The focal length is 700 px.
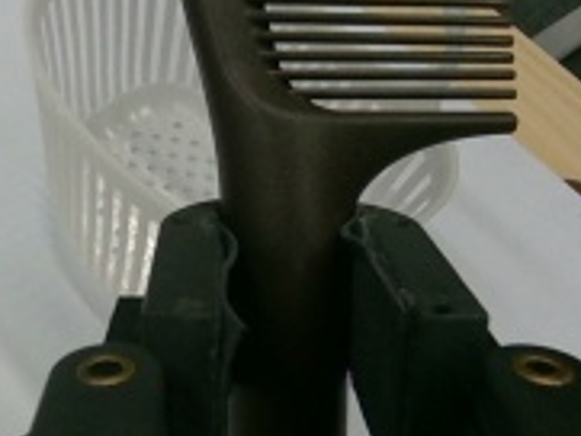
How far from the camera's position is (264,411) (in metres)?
0.087

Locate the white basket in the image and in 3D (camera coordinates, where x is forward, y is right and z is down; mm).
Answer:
[110, 110], at (286, -75, -45)

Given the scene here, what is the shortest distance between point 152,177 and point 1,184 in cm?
6.0

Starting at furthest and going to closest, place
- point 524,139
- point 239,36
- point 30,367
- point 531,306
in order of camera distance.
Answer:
point 524,139
point 531,306
point 30,367
point 239,36

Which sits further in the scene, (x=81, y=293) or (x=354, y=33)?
(x=81, y=293)

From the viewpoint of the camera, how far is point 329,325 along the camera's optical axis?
0.088m

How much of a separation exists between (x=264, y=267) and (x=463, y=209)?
0.815 ft

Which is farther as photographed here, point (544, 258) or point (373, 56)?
point (544, 258)

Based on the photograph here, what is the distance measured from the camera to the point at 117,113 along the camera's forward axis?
28.8 centimetres

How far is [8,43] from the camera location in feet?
1.000

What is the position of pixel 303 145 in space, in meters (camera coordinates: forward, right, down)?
(0.082, 0.001, -0.008)

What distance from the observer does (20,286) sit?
0.251 m

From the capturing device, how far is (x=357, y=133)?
0.083m

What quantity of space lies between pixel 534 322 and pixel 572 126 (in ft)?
0.482

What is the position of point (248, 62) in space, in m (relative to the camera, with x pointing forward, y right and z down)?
(0.080, -0.005, -0.018)

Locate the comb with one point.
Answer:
(303, 78)

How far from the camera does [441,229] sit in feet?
1.024

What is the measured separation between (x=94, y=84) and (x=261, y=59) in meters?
0.205

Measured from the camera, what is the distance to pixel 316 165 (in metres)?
0.083
